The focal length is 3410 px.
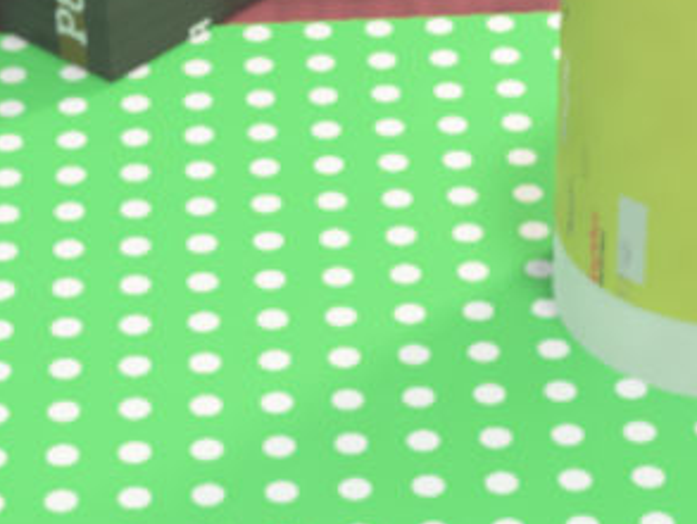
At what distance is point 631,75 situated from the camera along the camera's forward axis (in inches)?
21.48

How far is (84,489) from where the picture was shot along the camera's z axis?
1.823ft

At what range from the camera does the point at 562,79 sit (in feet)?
1.865

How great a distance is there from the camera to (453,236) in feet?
2.013
